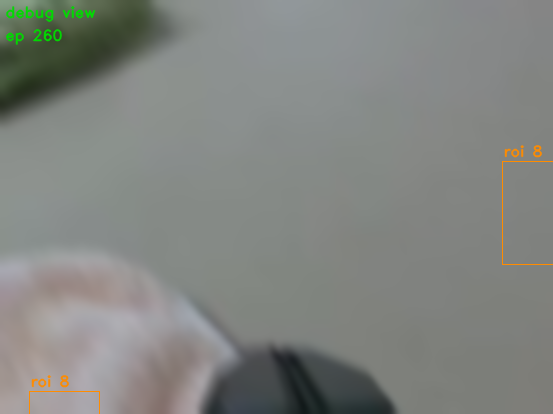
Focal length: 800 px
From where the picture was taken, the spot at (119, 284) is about 22.1 cm away.
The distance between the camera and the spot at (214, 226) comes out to 26.6 cm.
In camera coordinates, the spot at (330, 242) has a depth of 24.0 cm.
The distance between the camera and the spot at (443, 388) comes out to 18.2 cm.
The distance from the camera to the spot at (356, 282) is 22.2 cm.
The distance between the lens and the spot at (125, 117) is 37.0 cm.
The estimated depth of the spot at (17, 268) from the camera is 22.6 cm.
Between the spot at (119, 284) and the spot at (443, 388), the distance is 9.4 cm.
